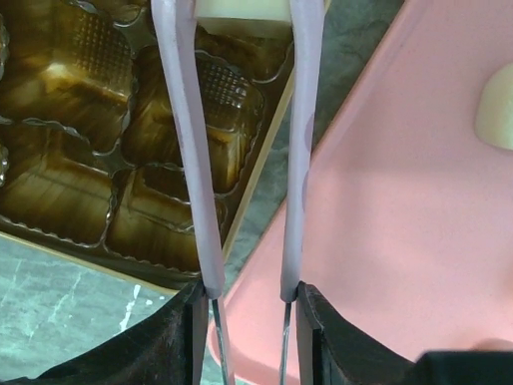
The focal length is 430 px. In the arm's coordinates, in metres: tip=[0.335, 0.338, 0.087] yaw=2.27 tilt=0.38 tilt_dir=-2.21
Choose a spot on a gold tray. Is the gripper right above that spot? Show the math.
Gold tray: at (8, 132)
Going straight down, the gripper lands at: (273, 203)
Offset right in the picture ≈ -0.092 m
Offset up in the picture ≈ 0.047 m
Picture right, in the arm's axes = (cos(yaw), sin(yaw)) = (cos(2.27), sin(2.27)) = (-0.644, 0.765)
Picture up, in the arm's axes = (-sin(yaw), cos(yaw)) = (-0.765, -0.644)
Move = offset right × picture right + offset up × picture up = -0.092 × (-0.644, 0.765) + 0.047 × (-0.765, -0.644) = (0.023, -0.101) m
Target = tip + move = (0.335, 0.338) + (0.023, -0.101) = (0.358, 0.237) m
Distance to move = √(0.023² + (-0.101)²) = 0.104 m
Lined up (within 0.02 m)? 0.104 ≥ 0.02, so no
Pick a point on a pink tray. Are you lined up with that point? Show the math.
Pink tray: at (446, 218)
Going straight down, the gripper lands at: (273, 203)
Offset right in the picture ≈ 0.084 m
Offset up in the picture ≈ -0.005 m
Picture right, in the arm's axes = (cos(yaw), sin(yaw)) = (cos(2.27), sin(2.27)) = (-0.644, 0.765)
Picture up, in the arm's axes = (-sin(yaw), cos(yaw)) = (-0.765, -0.644)
Move = offset right × picture right + offset up × picture up = 0.084 × (-0.644, 0.765) + (-0.005) × (-0.765, -0.644) = (-0.050, 0.067) m
Target = tip + move = (0.335, 0.338) + (-0.050, 0.067) = (0.285, 0.405) m
Distance to move = √((-0.050)² + 0.067²) = 0.084 m
Lined up (within 0.02 m)? 0.084 ≥ 0.02, so no
